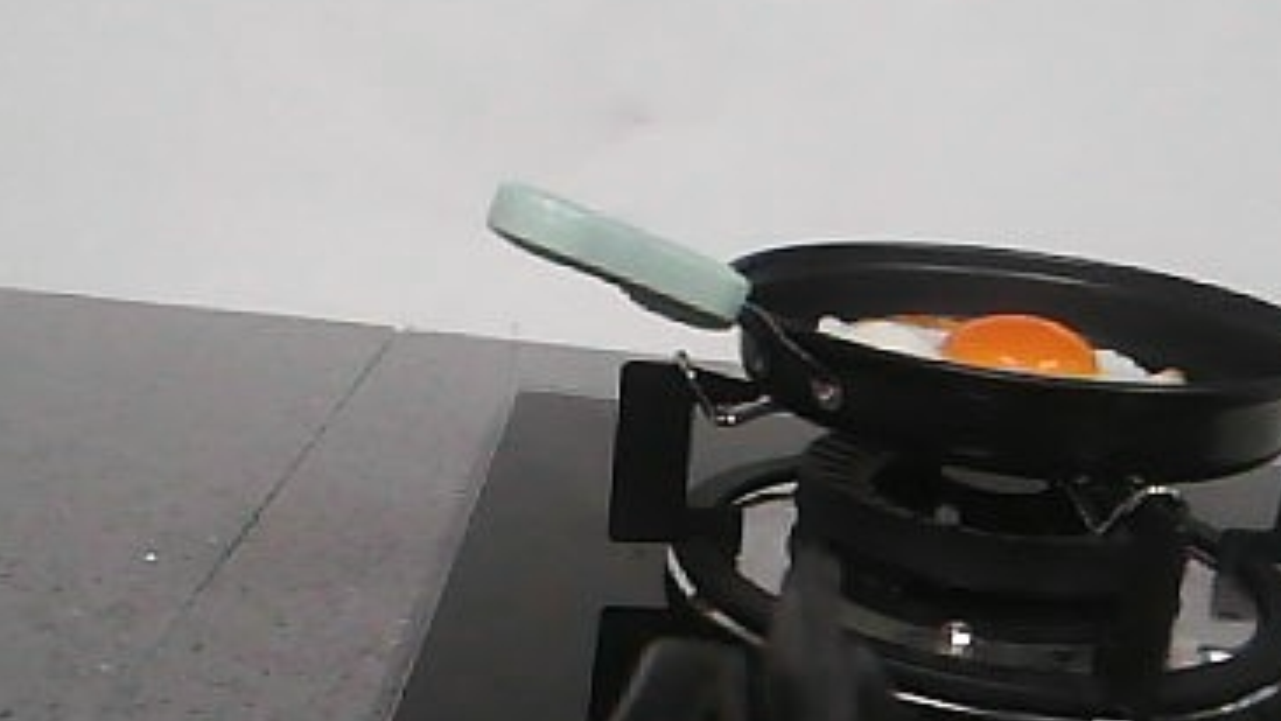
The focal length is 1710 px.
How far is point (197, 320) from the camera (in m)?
0.717
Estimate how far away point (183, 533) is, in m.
0.480
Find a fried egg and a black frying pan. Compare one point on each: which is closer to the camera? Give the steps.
Fried egg: pixel (1027, 344), depth ~ 46.4 cm
Black frying pan: pixel (1009, 432), depth ~ 38.9 cm
Compare the depths: 38.9 < 46.4
Closer: black frying pan
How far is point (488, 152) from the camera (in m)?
0.721
